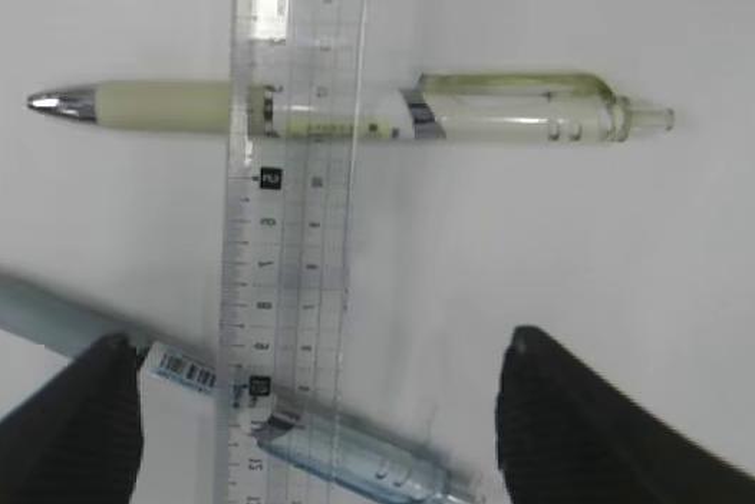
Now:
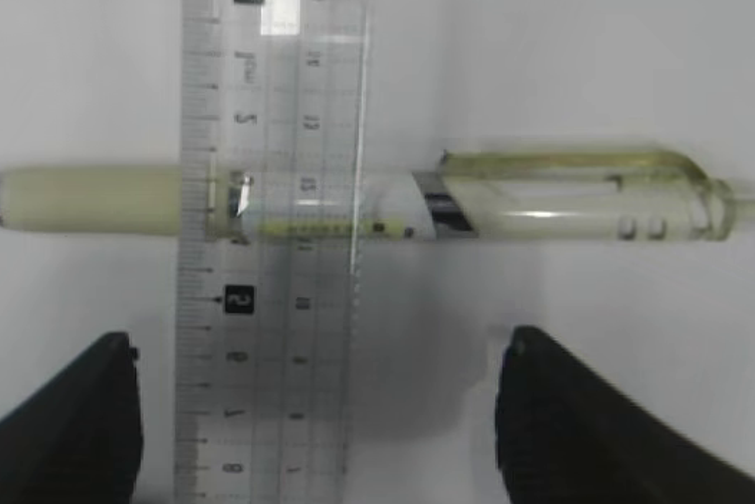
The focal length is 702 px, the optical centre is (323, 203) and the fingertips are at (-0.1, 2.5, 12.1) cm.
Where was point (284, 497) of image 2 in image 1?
[301, 328]
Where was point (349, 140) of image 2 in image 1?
[352, 59]
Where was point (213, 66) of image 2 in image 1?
[255, 3]
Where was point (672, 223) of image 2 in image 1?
[586, 127]
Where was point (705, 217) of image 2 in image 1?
[610, 123]
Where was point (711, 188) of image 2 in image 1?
[615, 102]
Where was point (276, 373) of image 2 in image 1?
[296, 234]
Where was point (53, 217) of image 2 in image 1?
[136, 119]
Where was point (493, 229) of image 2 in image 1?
[456, 130]
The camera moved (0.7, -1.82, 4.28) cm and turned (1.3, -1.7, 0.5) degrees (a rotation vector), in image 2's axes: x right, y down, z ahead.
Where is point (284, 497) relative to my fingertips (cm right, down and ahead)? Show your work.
Match in image 1: (301, 328)
Lens distortion: small
With the camera's turn undone = (301, 328) rotated by (-1.3, 1.7, -0.5) degrees = (323, 345)
Parallax in y = 345 - 497 = -152 px
Pixels from centre = 345 - 203 = 142 px
Depth = (focal length * move down - pixels from centre * move ahead) / parallax = (702 * (-1.82) - 142 * 4.28) / (-152) = (-1277.64 - 607.76) / (-152) = -1885.4 / (-152) = 12.4 cm
Right of the camera = (x - centre x) * depth / focal length = (284 - 323) * 12.4 / 702 = -0.7 cm
Down from the camera = (y - centre y) * depth / focal length = (497 - 203) * 12.4 / 702 = 5.2 cm
From the fingertips = (right, down, depth) - fingertips = (-0.7, 5.2, 12.4) - (-0.1, 2.5, 12.1) = (-0.6, 2.7, 0.3) cm
If I closed now, would that point be between the fingertips? no
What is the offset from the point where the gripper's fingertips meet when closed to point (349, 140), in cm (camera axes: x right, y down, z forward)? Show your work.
Match in image 1: (352, 59)
Lens distortion: small
With the camera's turn undone = (352, 59) rotated by (-1.3, 1.7, -0.5) degrees = (372, 75)
Parallax in y = 75 - 140 = -65 px
Pixels from centre = 75 - 203 = -128 px
Depth = (focal length * move down - pixels from centre * move ahead) / parallax = (702 * (-1.82) - (-128) * 4.28) / (-65) = (-1277.64 - (-547.84)) / (-65) = -729.8 / (-65) = 11.2 cm
Right of the camera = (x - centre x) * depth / focal length = (349 - 323) * 11.2 / 702 = 0.4 cm
Down from the camera = (y - centre y) * depth / focal length = (140 - 203) * 11.2 / 702 = -1.0 cm
From the fingertips = (right, down, depth) - fingertips = (0.4, -1.0, 11.2) - (-0.1, 2.5, 12.1) = (0.5, -3.5, -0.9) cm
If I closed now, would that point be between the fingertips? no
